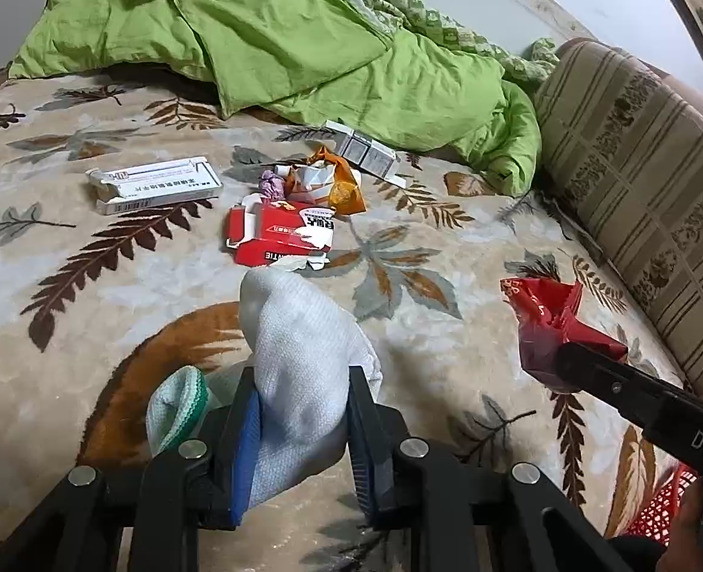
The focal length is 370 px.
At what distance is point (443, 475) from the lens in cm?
6.9

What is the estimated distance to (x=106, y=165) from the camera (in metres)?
0.291

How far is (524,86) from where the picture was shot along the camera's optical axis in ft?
2.510

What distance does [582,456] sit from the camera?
0.771ft

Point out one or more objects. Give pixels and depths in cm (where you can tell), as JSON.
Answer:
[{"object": "torn red carton", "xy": [284, 236], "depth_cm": 28.6}, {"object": "white medicine box", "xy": [155, 185], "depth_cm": 27.7}, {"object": "purple scrap", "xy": [272, 185], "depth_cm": 33.7}, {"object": "grey-white box", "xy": [365, 152], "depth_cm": 48.1}, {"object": "rumpled green quilt", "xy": [281, 31], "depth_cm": 47.0}, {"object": "striped cushion", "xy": [667, 200]}]

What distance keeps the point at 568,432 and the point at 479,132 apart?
67.2cm

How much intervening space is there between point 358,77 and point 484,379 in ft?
1.834

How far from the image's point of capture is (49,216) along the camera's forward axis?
0.716 feet

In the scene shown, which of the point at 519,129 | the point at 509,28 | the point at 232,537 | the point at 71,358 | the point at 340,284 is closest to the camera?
the point at 232,537

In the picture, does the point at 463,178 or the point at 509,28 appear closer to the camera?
the point at 463,178

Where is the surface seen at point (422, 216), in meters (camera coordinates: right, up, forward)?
(0.087, 0.083, 0.439)

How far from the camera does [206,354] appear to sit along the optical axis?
0.645ft

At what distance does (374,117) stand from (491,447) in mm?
566

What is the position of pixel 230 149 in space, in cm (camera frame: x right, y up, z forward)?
(-13.9, 16.1, 39.9)

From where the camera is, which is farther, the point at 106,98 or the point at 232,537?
the point at 106,98

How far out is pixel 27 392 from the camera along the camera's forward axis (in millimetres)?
126

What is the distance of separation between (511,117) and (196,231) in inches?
29.43

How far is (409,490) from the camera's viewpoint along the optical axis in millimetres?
71
